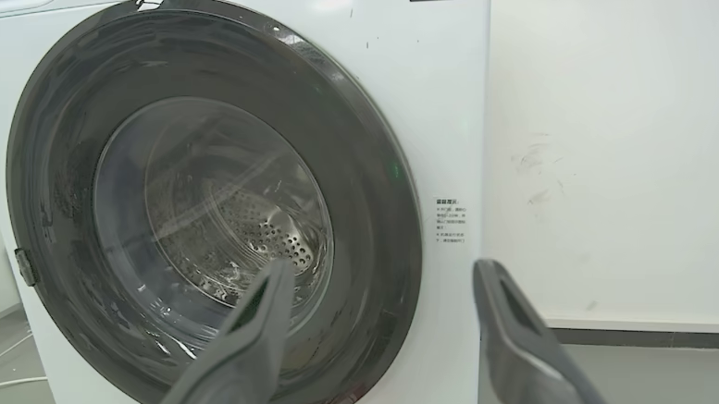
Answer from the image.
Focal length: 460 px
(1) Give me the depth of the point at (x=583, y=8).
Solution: ~0.927 m
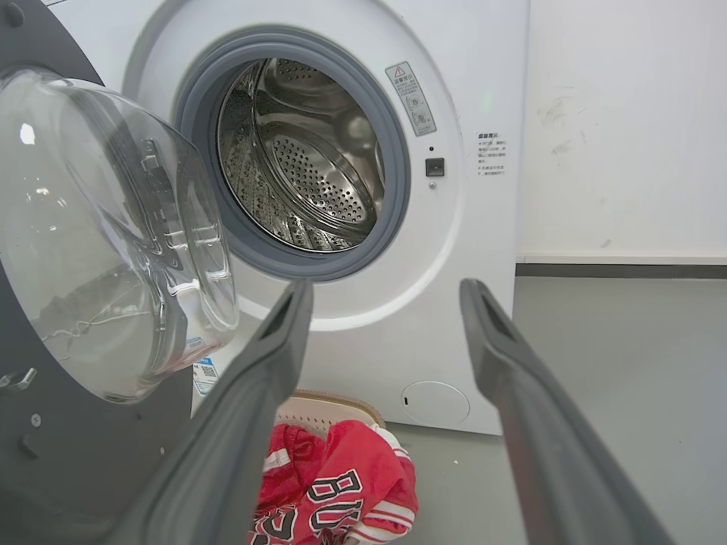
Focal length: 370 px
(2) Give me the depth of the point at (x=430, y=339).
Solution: ~0.557 m
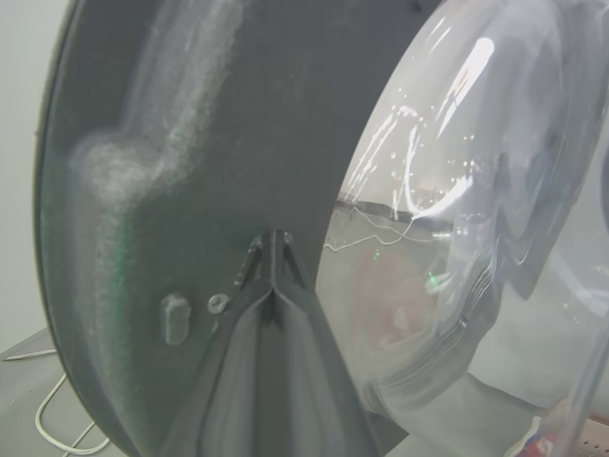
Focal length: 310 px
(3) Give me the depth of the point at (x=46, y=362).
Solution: ~0.679 m
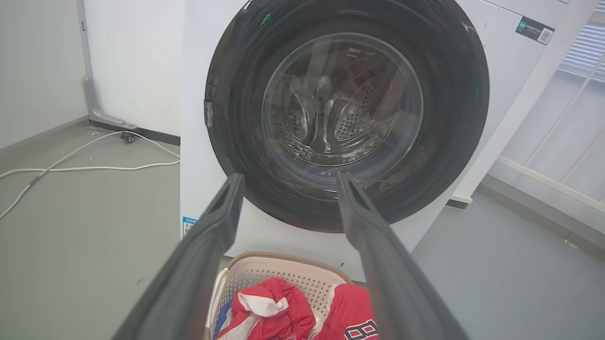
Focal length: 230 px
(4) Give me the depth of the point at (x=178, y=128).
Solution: ~1.109 m
